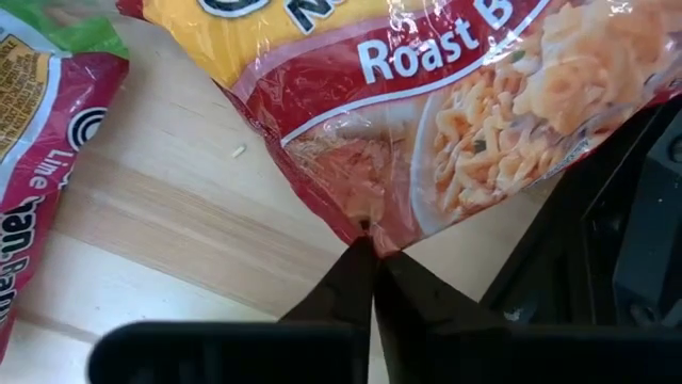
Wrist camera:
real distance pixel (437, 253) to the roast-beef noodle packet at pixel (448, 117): 2.8 inches
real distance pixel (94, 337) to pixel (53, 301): 0.8 inches
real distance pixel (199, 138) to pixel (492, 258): 4.9 inches
